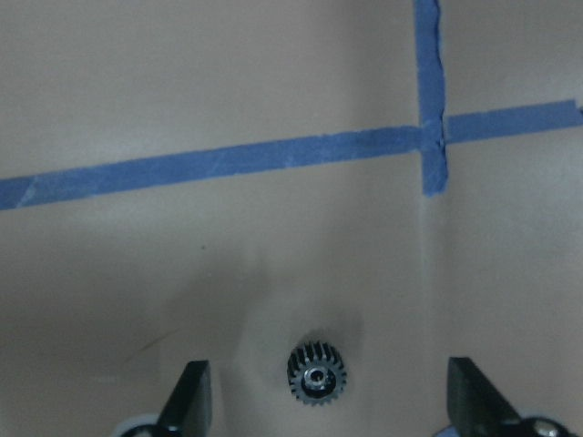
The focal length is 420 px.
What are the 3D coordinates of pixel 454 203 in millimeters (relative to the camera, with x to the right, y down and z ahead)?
(60, -6, 159)

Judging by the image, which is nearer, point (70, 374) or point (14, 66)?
point (14, 66)

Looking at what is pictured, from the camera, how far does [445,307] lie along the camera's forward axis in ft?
0.550

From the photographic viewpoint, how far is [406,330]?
168 mm

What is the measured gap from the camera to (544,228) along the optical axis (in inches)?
6.50

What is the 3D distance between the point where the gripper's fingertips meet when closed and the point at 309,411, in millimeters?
24

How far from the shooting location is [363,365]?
6.67 inches

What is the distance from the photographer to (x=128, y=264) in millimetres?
150

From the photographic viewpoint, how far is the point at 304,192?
5.96 inches

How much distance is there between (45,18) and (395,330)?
16.3cm

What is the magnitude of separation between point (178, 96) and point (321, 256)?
75mm

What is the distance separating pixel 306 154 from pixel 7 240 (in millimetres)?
107

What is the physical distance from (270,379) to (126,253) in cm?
7.3

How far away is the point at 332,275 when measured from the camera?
16.0 cm

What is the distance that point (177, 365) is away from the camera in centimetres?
16.1

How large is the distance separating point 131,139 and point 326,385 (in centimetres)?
11.4

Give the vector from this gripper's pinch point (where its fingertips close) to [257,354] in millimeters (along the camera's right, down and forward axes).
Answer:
(-27, -5, 3)

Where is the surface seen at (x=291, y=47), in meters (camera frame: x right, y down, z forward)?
(-0.001, -0.057, 0.140)

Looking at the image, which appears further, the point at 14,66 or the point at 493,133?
the point at 493,133

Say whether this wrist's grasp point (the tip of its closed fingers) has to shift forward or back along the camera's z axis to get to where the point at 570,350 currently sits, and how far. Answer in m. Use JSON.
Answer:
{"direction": "forward", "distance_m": 0.019}

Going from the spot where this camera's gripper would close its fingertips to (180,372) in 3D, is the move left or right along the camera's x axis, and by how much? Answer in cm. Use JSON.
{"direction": "left", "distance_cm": 5.6}

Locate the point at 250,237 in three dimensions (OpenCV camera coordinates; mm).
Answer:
(-16, 6, 153)

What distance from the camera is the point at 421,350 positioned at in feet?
0.560

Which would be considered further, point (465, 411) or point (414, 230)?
point (414, 230)

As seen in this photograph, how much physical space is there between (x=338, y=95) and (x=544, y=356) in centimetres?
13.9
